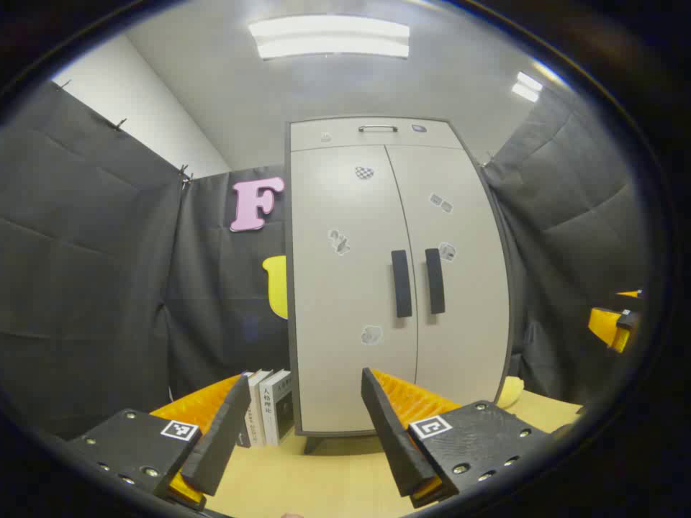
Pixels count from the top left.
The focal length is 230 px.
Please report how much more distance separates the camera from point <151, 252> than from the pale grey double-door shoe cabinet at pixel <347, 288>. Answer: approx. 35.1 centimeters
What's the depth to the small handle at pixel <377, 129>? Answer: approx. 50.9 centimeters
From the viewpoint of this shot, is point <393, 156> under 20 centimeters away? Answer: no
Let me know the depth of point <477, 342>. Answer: approx. 42.5 centimeters
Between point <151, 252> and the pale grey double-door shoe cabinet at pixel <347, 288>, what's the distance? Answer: approx. 94.2 centimeters
